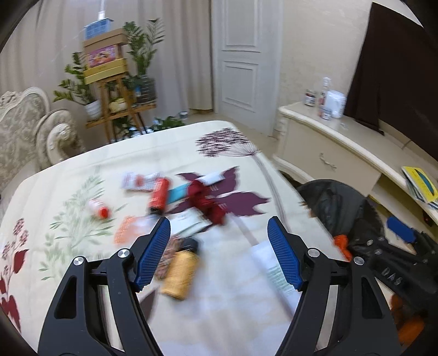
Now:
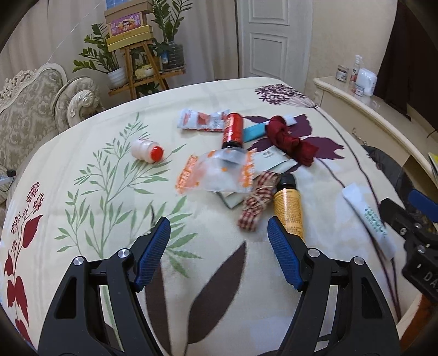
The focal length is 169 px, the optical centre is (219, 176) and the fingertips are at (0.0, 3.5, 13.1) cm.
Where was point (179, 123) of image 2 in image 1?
[122, 184]
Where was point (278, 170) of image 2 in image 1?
[186, 233]
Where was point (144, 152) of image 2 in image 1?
[95, 210]
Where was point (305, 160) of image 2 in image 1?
[216, 221]
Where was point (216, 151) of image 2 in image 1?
[139, 217]
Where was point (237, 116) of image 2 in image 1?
[163, 181]
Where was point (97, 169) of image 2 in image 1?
[65, 217]
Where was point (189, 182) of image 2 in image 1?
[121, 240]
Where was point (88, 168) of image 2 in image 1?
[59, 216]
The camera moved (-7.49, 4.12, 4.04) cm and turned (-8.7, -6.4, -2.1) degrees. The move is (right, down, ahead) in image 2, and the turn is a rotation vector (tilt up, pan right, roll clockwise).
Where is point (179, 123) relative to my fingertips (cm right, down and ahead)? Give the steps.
Match in image 1: (122, 184)
Lens distortion: too large to triangulate
Depth: about 21.3 cm
Right of the camera: about -5.4 cm
Down from the camera: about -7.1 cm
From the fingertips = (right, down, depth) - fingertips = (-5.4, -7.1, 21.3) - (0.0, 3.5, 13.1) = (-5.4, -10.6, 8.2) cm
Is that point where the fingertips would close? no
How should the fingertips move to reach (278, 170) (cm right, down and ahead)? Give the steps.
Match in image 1: (186, 233)
Lens distortion: small
Without the rotation = (186, 233) rotated by (8.7, 6.4, 2.1) degrees = (205, 204)
Parallax in x = 205 - 278 = -73 px
Pixels from centre = 205 - 219 = -14 px
Depth = (focal length * move right - pixels from centre * move ahead) / parallax = (169 * (-7.49) - (-14) * 4.04) / (-73) = (-1265.81 - (-56.56)) / (-73) = -1209.25 / (-73) = 16.6 cm
Right of the camera: about 6.0 cm
Down from the camera: about -0.6 cm
From the fingertips = (right, down, depth) - fingertips = (6.0, -0.6, 16.6) - (0.0, 3.5, 13.1) = (6.0, -4.1, 3.5) cm
Is that point where the fingertips would close? no
